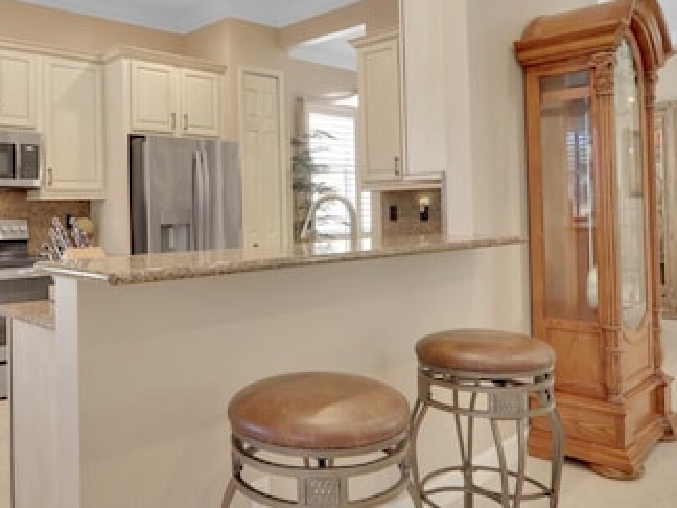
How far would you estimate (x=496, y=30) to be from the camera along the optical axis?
115 inches

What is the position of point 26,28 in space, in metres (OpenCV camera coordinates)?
(-2.42, -1.75, 4.41)

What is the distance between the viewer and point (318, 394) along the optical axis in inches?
60.7

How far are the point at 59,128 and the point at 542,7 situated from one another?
3.34m

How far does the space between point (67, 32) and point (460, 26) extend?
343 centimetres

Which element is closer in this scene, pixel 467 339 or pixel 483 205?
pixel 467 339

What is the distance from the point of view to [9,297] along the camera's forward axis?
12.7 ft

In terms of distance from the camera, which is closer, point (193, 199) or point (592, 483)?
point (592, 483)

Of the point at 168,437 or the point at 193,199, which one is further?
the point at 193,199

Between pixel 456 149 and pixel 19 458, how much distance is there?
2.08 m

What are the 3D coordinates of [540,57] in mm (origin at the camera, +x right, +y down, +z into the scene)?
(939, -939, 2998)

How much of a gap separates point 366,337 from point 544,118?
4.99ft

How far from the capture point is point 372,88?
12.6 feet

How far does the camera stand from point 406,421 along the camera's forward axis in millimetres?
1550

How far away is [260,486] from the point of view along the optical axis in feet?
6.60

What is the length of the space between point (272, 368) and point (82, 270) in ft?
2.46

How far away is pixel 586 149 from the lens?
2967 millimetres

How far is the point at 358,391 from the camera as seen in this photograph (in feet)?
5.18

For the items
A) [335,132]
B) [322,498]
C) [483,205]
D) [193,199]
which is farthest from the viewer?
[335,132]

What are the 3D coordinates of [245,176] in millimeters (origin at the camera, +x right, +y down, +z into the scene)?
(-816, -674, 5257)

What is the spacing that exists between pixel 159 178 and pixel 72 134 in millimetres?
745

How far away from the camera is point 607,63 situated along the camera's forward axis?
2795 millimetres

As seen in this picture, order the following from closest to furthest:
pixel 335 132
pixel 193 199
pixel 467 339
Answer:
pixel 467 339
pixel 193 199
pixel 335 132
